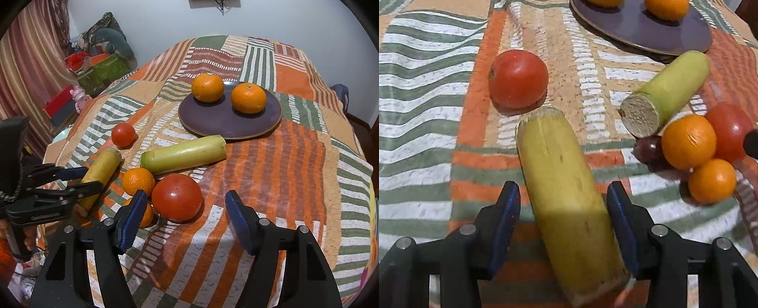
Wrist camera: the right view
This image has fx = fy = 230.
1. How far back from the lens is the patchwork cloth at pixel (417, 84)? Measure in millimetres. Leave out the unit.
168
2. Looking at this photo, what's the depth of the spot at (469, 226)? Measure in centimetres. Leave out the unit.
8.0
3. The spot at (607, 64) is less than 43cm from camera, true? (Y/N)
Y.
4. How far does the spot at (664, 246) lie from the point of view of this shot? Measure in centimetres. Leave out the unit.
7.0
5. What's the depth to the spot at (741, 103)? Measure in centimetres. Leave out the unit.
18.3
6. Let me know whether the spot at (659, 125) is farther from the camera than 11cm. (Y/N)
Y.
